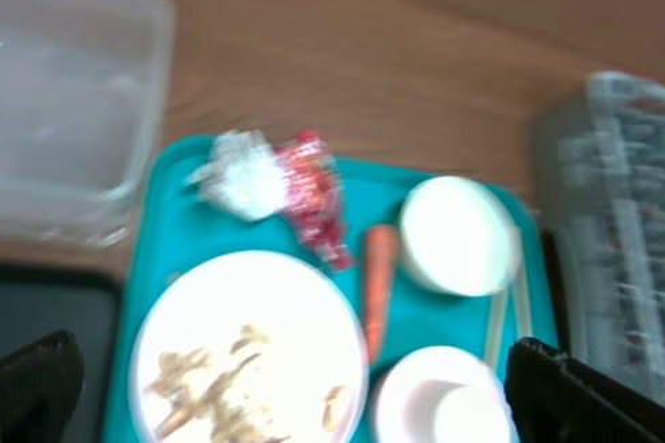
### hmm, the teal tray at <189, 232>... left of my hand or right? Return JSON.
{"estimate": "left"}

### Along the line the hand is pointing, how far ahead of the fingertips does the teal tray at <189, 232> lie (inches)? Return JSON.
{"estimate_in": 10.8}

